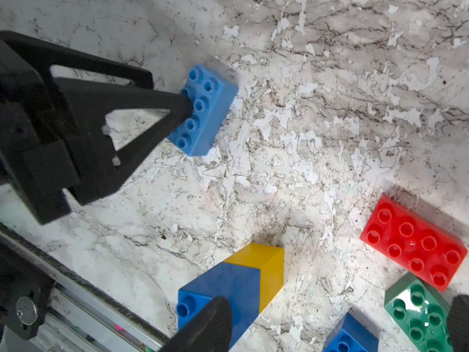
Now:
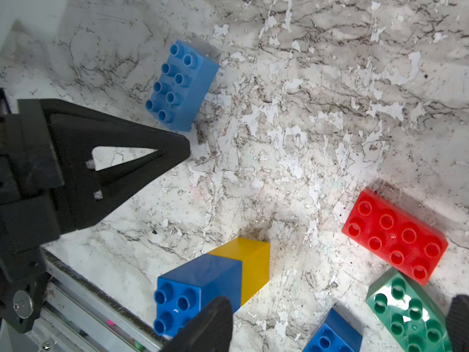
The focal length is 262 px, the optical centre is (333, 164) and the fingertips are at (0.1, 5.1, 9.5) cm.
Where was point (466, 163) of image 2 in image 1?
out of view
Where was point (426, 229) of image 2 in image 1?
[445, 236]
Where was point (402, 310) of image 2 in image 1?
[421, 315]
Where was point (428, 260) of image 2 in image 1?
[448, 267]
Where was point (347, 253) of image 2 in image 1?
[363, 259]
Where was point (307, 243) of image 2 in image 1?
[322, 249]
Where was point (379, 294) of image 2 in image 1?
[397, 299]
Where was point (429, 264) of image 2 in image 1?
[448, 271]
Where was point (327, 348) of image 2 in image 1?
out of view
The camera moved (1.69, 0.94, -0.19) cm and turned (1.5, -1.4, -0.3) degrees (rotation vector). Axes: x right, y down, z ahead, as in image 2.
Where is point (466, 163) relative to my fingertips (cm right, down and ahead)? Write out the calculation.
In image 1: out of view, so can't triangulate
Depth ≈ 17.9 cm
Right of the camera = (x − centre x) × depth / focal length = (466 − 333) × 17.9 / 262 = 9.1 cm
Down from the camera = (y − centre y) × depth / focal length = (163 − 164) × 17.9 / 262 = -0.1 cm
From the fingertips = (right, down, depth) − fingertips = (9.1, -0.1, 17.9) − (0.1, 5.1, 9.5) = (9.0, -5.2, 8.4) cm
If I closed now, would that point be between the fingertips? no
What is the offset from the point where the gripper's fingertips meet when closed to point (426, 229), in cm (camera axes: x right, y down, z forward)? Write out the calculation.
In image 1: (445, 236)
Lens distortion: small
Corrected for the turn = (445, 236) rotated by (-1.5, 1.4, 0.3) degrees = (453, 245)
Parallax in x = 453 − 426 = 27 px
Pixels from centre = 453 − 333 = 120 px
Depth = (focal length × move right − pixels from centre × move ahead) / parallax = (262 × 1.69 − 120 × (-0.19)) / 27 = (442.78 − (-22.8)) / 27 = 465.58 / 27 = 17.2 cm
Right of the camera ≈ 6.2 cm
Down from the camera ≈ 4.0 cm
From the fingertips = (right, down, depth) − fingertips = (6.2, 4.0, 17.2) − (0.1, 5.1, 9.5) = (6.1, -1.1, 7.7) cm
If I closed now, would that point be between the fingertips? no
